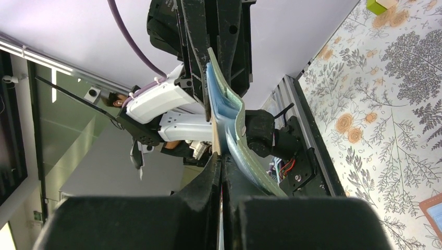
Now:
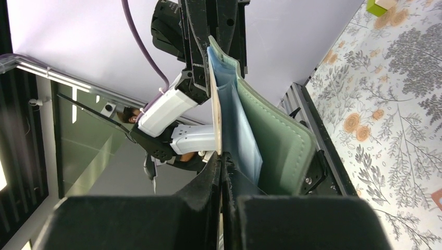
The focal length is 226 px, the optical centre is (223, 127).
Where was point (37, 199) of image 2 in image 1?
[15, 180]
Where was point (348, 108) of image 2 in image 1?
[341, 107]
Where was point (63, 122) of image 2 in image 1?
[41, 101]
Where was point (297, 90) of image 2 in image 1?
[289, 83]
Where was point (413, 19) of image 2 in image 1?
[413, 21]
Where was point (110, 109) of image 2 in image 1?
[94, 94]
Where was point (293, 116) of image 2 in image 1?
[284, 112]
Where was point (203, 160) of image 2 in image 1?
[190, 147]
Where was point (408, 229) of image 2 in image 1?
[394, 234]
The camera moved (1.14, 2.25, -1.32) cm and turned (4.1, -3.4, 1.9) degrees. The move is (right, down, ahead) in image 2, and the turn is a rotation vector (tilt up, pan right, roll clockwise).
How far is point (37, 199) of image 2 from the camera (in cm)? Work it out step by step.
Same point in image 1: (15, 180)
Lens distortion: small
Corrected for the turn = (15, 180) rotated by (-4.1, 3.4, -1.9) degrees = (37, 201)
Parallax in y = 201 − 199 = 2 px, too small to triangulate
Estimated depth ≈ 355.6 cm
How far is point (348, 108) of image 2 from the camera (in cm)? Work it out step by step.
Same point in image 1: (341, 107)
Lens distortion: small
Corrected for the turn = (341, 107) rotated by (-4.1, 3.4, -1.9) degrees = (358, 119)
Parallax in y = 119 − 108 = 11 px
Pixels from centre = 119 − 127 = -8 px
Depth = (focal length × move down − pixels from centre × move ahead) ÷ parallax = (226 × 2.25 − (-8) × (-1.32)) ÷ 11 = (508.5 − 10.56) ÷ 11 = 497.94 ÷ 11 = 45.3 cm
